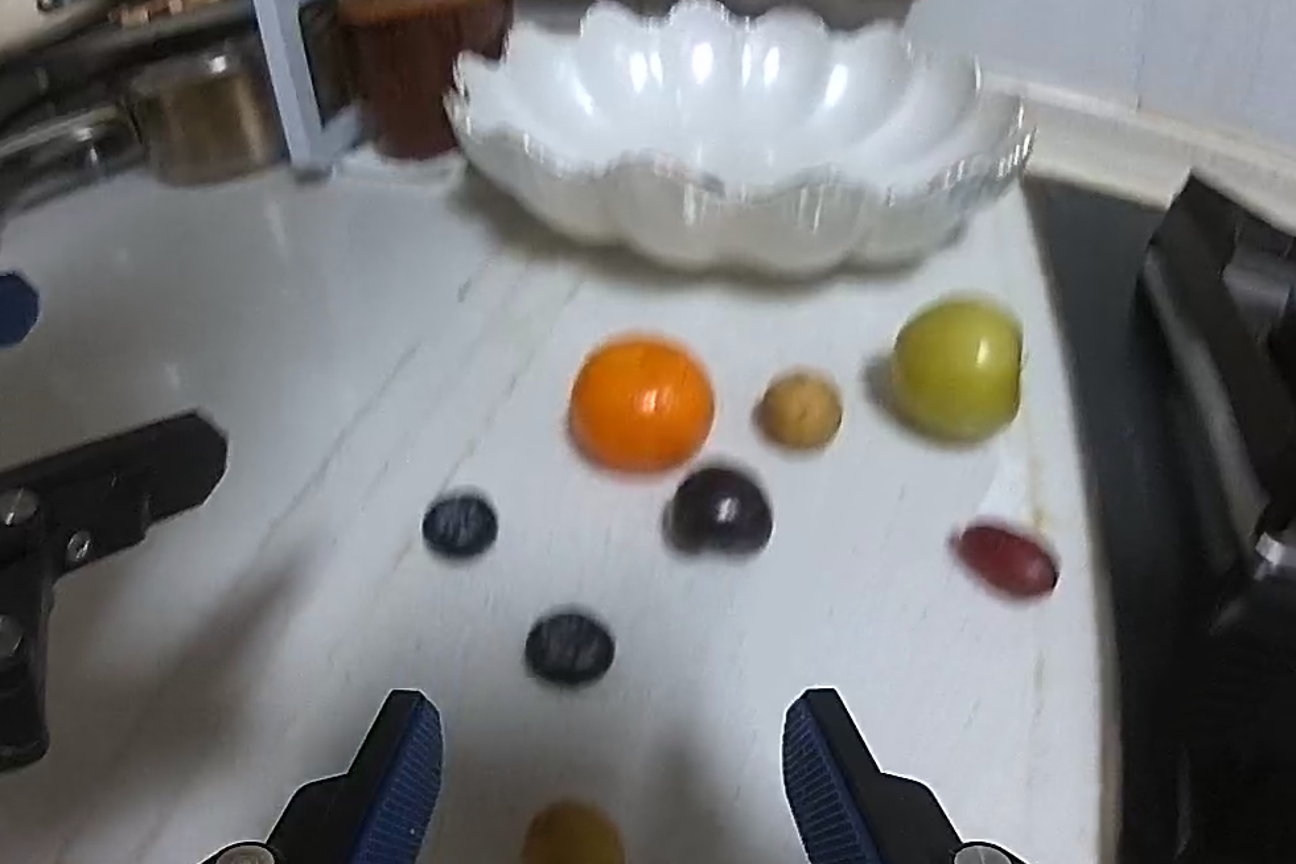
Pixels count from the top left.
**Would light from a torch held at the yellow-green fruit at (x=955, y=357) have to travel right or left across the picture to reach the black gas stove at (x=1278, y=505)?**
right

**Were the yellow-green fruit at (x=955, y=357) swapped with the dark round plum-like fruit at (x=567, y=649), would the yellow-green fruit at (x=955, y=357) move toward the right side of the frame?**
no

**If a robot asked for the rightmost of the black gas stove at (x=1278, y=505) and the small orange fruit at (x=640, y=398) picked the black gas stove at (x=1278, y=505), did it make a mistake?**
no

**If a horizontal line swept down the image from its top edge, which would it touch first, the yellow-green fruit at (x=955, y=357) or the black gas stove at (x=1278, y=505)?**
the yellow-green fruit

